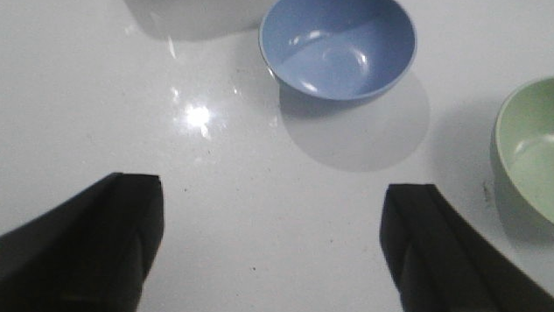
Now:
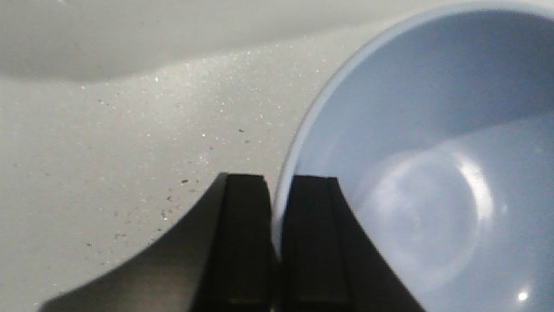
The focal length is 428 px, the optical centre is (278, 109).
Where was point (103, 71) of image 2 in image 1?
[200, 34]
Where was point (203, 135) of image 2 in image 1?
[243, 55]
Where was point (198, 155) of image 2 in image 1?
[241, 62]
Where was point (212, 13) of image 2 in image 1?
[246, 12]
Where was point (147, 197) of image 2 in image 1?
[219, 78]
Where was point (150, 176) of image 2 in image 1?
[221, 70]
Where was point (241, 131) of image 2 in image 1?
[259, 53]
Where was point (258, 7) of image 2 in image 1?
[266, 9]
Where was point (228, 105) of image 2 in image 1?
[254, 44]
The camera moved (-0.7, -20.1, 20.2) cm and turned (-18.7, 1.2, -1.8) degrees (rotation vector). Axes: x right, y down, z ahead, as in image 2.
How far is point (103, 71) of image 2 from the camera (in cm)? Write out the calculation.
In image 1: (200, 34)
Lens distortion: small
Without the rotation = (200, 34) rotated by (18.7, -1.2, 1.8) degrees = (185, -129)
Shift in y = -129 − 71 = -200 px
Pixels from centre = -129 − 109 = -238 px
Depth = (focal length × move down − pixels from centre × move ahead) ÷ shift = (428 × (-20.1) − (-238) × 20.2) ÷ (-200) = (-8602.8 − (-4807.6)) ÷ (-200) = -3795.2 ÷ (-200) = 19.0 cm
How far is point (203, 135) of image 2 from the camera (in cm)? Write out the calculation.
In image 1: (243, 55)
Lens distortion: small
Without the rotation = (243, 55) rotated by (18.7, -1.2, 1.8) degrees = (234, -100)
Shift in y = -100 − 135 = -235 px
Pixels from centre = -100 − 109 = -209 px
Depth = (focal length × move down − pixels from centre × move ahead) ÷ shift = (428 × (-20.1) − (-209) × 20.2) ÷ (-235) = (-8602.8 − (-4221.8)) ÷ (-235) = -4381 ÷ (-235) = 18.6 cm
